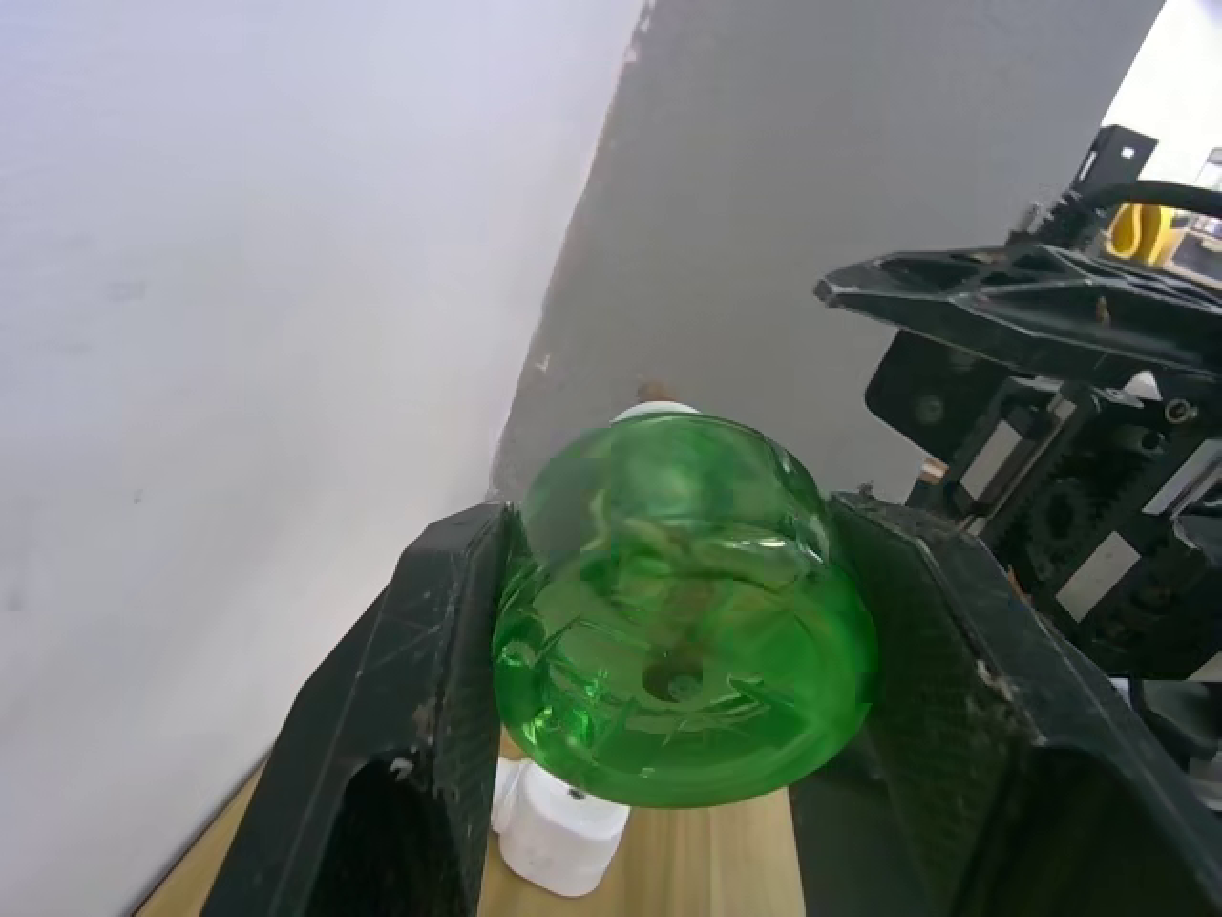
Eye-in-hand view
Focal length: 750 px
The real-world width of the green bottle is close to 3.9 centimeters.
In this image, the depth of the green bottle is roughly 8.1 centimeters.
